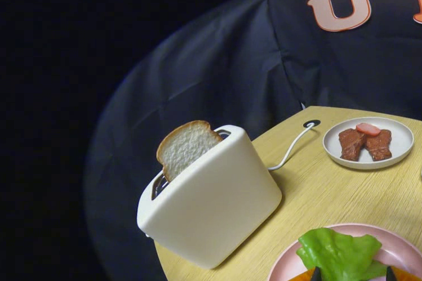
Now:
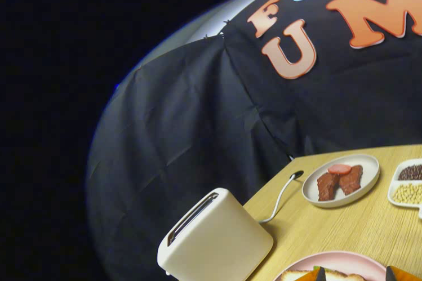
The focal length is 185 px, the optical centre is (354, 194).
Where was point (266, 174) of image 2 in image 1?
[273, 118]
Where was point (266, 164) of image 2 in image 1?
[275, 107]
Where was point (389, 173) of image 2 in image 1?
[420, 148]
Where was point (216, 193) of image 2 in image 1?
[225, 131]
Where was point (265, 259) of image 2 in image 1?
[269, 217]
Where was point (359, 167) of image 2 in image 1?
[388, 132]
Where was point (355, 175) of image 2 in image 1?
[385, 140]
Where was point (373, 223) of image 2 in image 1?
[401, 198]
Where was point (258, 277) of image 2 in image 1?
[258, 240]
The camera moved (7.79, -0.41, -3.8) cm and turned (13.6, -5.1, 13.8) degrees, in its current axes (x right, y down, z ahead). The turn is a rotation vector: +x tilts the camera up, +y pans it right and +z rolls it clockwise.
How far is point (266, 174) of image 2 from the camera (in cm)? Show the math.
Same point in image 1: (273, 118)
Lens distortion: too large to triangulate
Estimated depth: about 101.1 cm
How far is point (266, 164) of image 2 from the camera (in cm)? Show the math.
Same point in image 1: (275, 107)
Lens distortion: too large to triangulate
Estimated depth: about 99.9 cm
